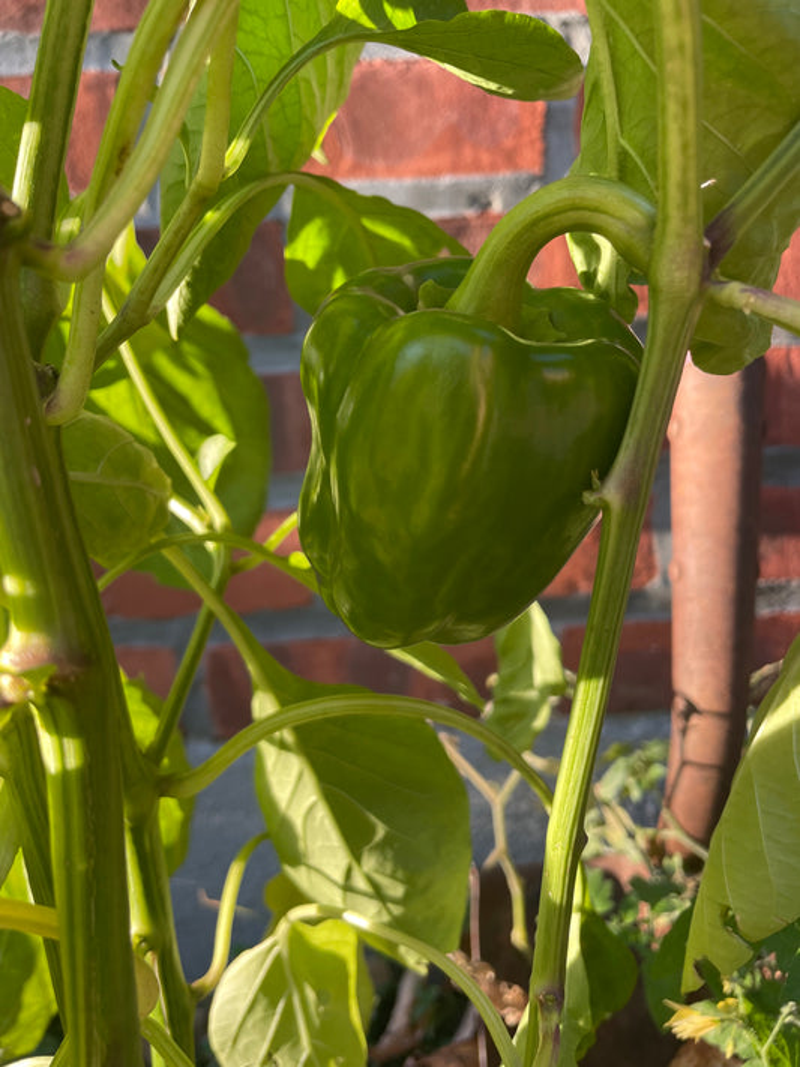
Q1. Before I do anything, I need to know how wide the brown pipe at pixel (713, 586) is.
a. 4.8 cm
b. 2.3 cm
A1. a. 4.8 cm

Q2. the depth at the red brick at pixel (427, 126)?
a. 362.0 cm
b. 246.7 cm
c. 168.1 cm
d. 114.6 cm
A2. d. 114.6 cm

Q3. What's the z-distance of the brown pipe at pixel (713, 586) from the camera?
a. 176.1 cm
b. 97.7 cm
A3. b. 97.7 cm

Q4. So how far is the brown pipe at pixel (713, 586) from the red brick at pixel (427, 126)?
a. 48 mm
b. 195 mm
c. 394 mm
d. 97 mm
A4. c. 394 mm

